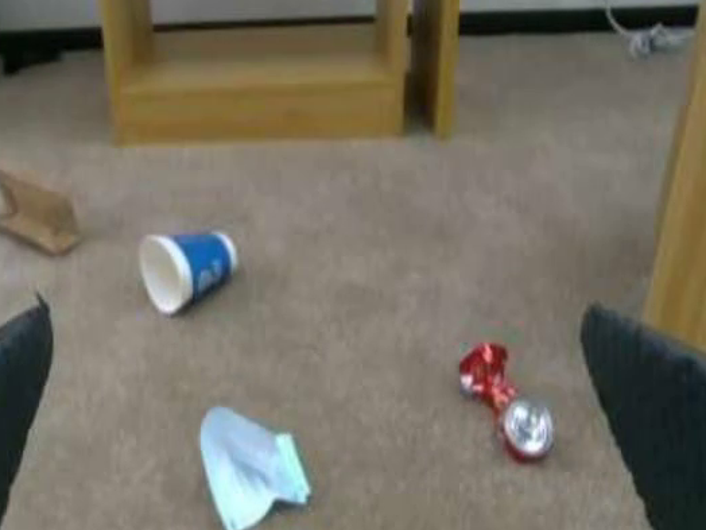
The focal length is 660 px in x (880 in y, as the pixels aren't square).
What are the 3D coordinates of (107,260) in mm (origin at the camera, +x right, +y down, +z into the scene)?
(-377, -6, 963)

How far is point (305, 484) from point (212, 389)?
0.578ft

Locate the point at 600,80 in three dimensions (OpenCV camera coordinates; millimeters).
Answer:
(567, -320, 1634)

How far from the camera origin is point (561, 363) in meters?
0.812

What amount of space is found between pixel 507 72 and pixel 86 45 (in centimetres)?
115.4

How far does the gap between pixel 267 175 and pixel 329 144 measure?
16.5 centimetres

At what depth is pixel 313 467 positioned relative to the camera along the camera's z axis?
666 mm

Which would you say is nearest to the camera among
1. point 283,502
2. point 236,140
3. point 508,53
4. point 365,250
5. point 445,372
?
point 283,502

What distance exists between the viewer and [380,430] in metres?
0.709

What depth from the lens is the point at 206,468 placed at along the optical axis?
60.1 cm

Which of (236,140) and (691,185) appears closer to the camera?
(691,185)

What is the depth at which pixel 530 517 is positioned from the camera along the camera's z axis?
63.1cm

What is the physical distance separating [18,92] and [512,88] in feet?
3.918

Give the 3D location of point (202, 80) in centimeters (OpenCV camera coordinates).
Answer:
(-30.6, -27.9, 131.2)

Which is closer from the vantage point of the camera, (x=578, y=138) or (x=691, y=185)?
(x=691, y=185)

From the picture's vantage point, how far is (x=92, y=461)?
653 millimetres

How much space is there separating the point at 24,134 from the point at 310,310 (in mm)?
851

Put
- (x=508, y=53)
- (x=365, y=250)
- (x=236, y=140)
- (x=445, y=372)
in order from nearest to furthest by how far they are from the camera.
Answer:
1. (x=445, y=372)
2. (x=365, y=250)
3. (x=236, y=140)
4. (x=508, y=53)

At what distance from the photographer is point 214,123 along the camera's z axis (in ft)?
4.267

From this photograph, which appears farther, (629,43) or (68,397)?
(629,43)

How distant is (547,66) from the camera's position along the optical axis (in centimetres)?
170.6

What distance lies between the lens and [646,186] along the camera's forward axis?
1.191m

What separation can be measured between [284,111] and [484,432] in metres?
0.744
